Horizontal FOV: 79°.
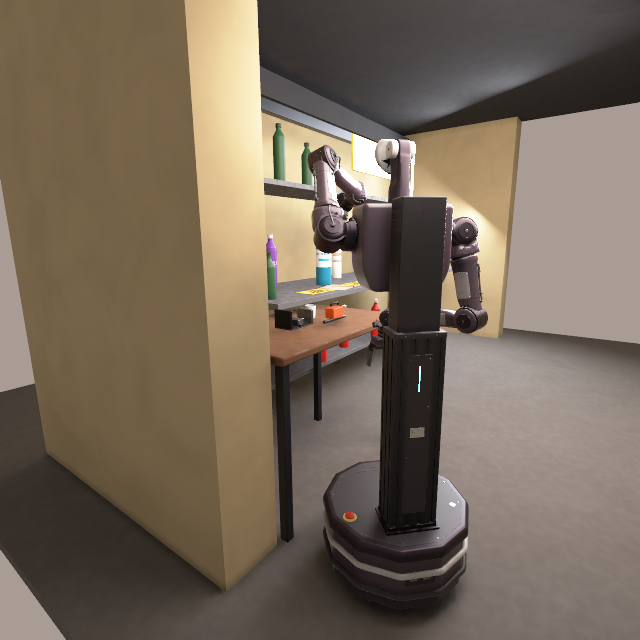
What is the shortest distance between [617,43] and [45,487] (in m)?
4.335

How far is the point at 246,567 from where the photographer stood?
1406 millimetres

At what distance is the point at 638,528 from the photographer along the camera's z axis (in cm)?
160.9

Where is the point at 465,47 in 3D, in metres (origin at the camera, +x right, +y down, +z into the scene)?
(0.986, -1.846, 2.621)

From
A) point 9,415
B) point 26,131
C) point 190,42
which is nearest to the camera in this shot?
point 190,42

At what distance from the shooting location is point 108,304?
1.478 meters

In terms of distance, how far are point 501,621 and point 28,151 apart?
8.276 feet

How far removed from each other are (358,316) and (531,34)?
2.161 meters

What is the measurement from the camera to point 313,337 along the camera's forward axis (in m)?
1.647

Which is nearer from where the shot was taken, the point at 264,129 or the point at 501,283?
the point at 264,129

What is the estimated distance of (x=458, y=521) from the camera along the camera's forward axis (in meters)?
1.295

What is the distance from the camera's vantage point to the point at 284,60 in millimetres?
2789

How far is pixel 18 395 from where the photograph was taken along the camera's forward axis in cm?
305.5

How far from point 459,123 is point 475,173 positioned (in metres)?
0.580

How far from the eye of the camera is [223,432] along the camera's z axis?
124.0 cm

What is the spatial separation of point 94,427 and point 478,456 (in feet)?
6.440

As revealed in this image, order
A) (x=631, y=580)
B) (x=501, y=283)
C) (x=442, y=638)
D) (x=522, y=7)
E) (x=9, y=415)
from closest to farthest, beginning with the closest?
(x=442, y=638) < (x=631, y=580) < (x=522, y=7) < (x=9, y=415) < (x=501, y=283)

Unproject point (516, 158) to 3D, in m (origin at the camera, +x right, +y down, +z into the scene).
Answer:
(2.201, -1.809, 4.333)

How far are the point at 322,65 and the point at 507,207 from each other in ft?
8.610

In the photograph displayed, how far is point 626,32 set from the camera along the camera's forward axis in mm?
2446

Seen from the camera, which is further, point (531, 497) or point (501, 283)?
point (501, 283)

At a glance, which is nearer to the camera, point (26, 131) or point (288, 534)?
point (288, 534)

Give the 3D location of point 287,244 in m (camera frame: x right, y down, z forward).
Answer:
(-0.300, -0.698, 3.575)
